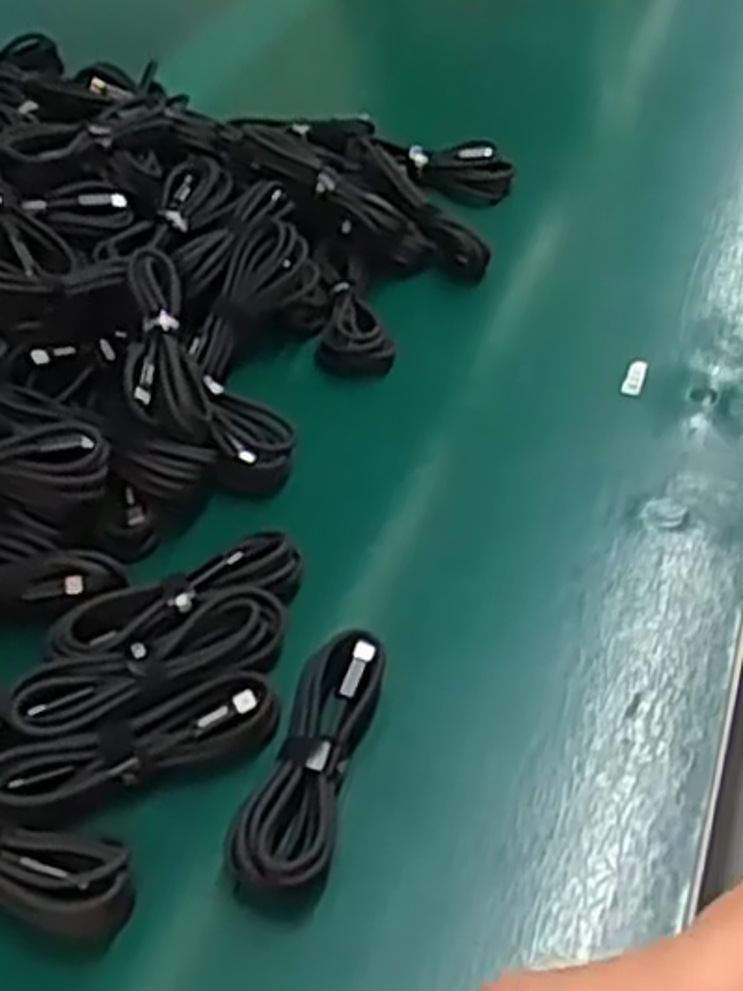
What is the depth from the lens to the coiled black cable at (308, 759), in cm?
46.6
